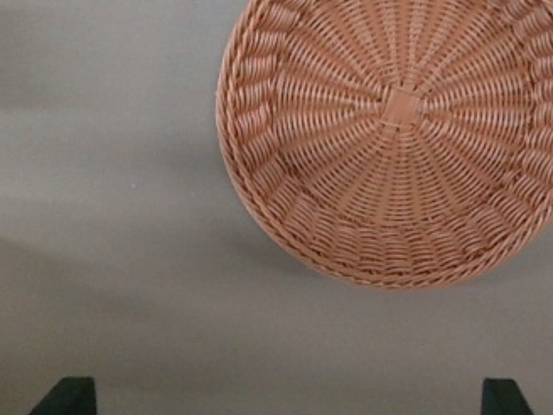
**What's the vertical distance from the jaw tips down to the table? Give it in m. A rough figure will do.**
0.42 metres

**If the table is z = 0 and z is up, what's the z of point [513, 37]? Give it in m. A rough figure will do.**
0.02 metres

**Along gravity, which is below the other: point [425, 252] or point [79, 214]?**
Point [79, 214]

